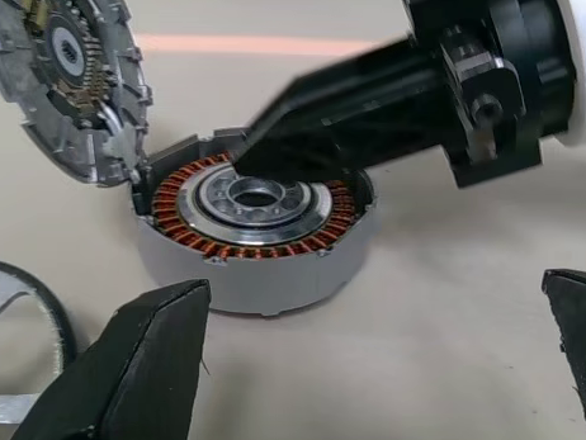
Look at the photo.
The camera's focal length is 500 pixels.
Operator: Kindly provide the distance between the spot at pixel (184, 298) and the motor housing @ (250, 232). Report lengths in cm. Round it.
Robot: 7 centimetres
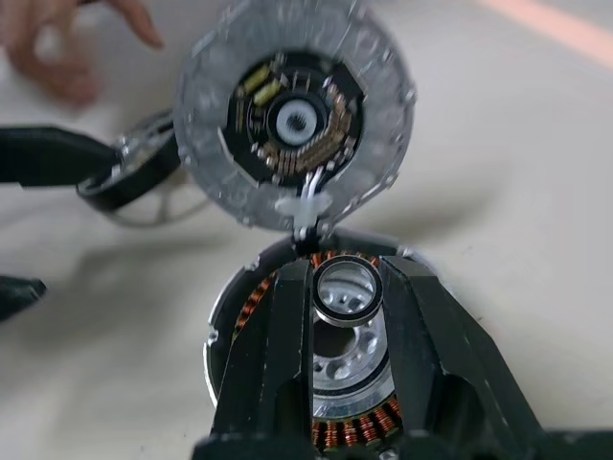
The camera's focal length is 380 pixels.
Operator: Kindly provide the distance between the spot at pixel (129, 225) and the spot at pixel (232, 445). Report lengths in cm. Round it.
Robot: 21 centimetres
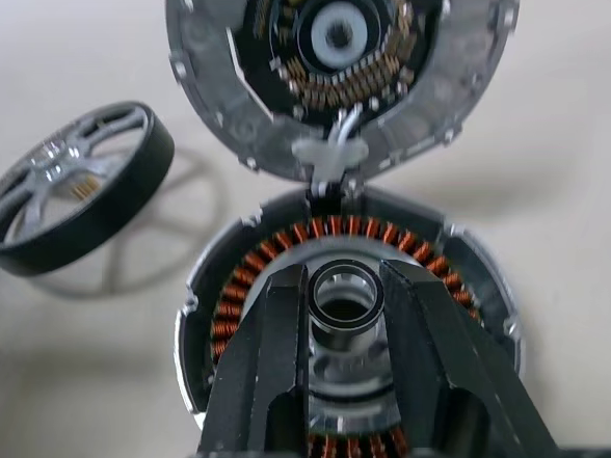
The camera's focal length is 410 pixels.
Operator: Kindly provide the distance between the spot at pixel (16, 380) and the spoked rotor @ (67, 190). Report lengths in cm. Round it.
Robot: 7 centimetres
